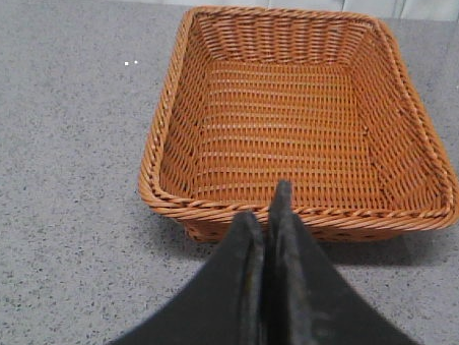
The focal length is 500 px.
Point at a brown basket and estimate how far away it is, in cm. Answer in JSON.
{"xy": [302, 97], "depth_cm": 56.6}
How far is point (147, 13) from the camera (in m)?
0.729
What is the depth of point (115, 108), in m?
0.540
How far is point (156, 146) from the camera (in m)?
0.394
